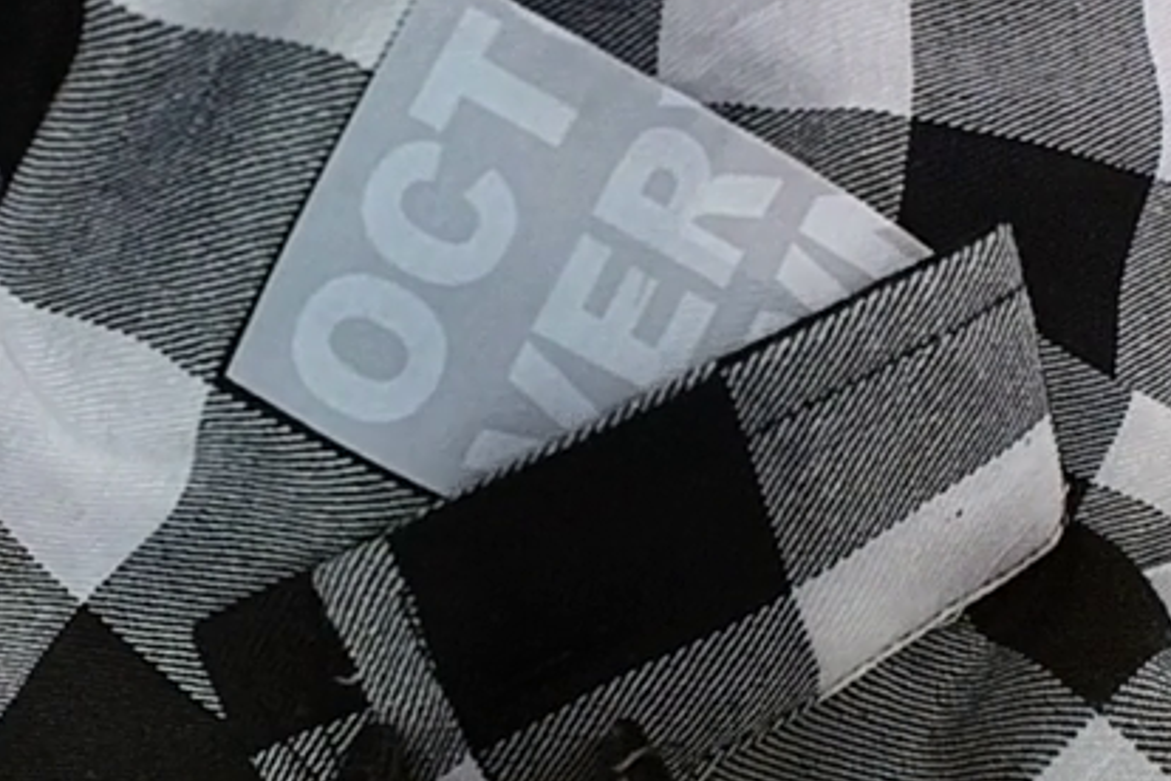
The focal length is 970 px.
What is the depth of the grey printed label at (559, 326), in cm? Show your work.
True span ≈ 4.6 cm
Opposite edges: (477, 479), (684, 99)
Span in the image = √((684 − 477)² + (479 − 99)²) = 433 px
Depth = focal length × true span / span in the image = 970 × 4.6 / 433 = 10.3 cm
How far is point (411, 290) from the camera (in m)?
0.099
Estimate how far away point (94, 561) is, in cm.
10.7
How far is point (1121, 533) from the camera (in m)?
0.106
